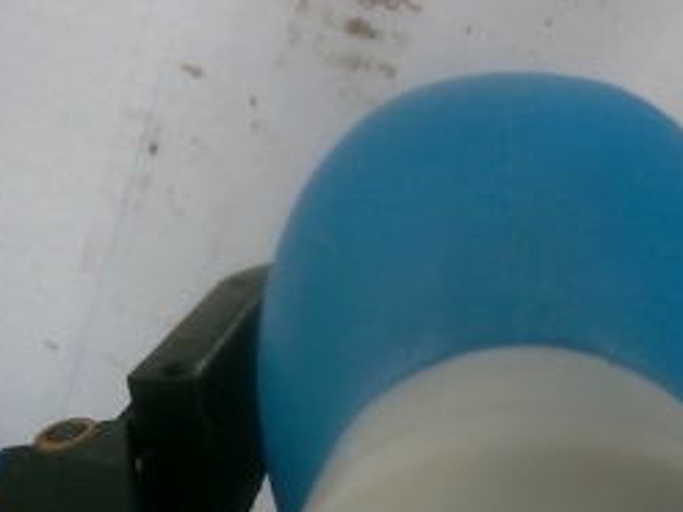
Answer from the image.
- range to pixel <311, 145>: 22 centimetres.
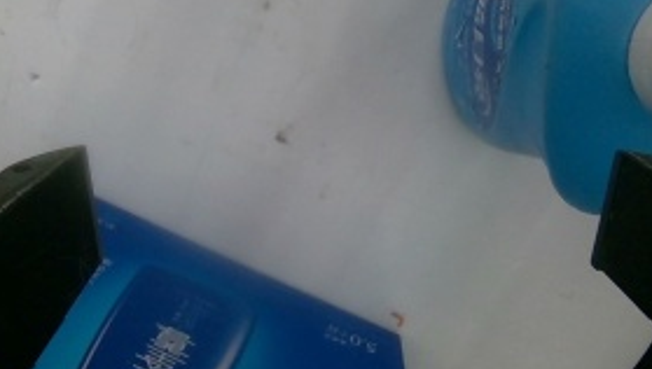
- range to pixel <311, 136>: 30 centimetres.
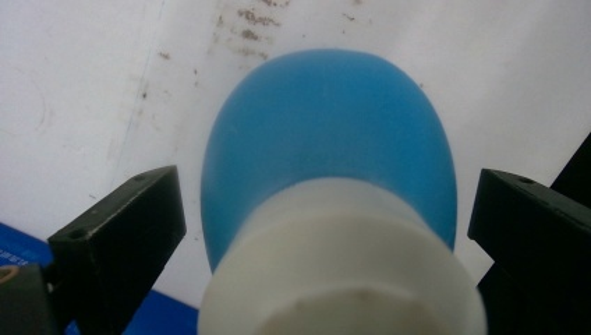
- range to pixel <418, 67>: 20 centimetres.
